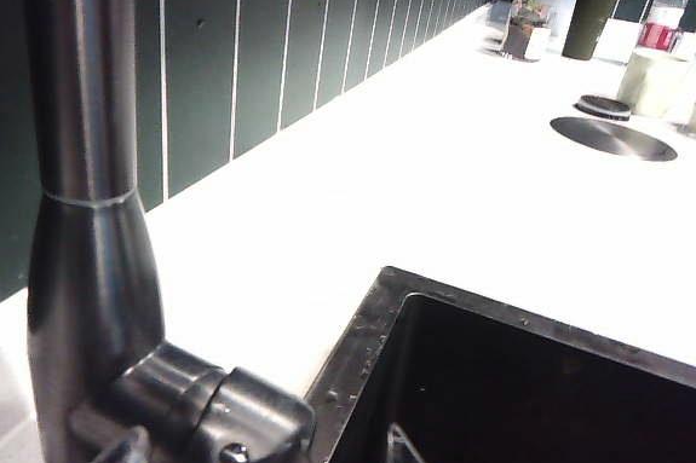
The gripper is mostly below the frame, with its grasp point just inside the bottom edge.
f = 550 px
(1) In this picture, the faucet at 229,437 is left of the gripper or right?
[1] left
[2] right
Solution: 1
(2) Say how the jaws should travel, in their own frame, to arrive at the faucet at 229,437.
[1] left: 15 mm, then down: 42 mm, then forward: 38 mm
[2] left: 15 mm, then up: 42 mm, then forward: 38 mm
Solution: 1
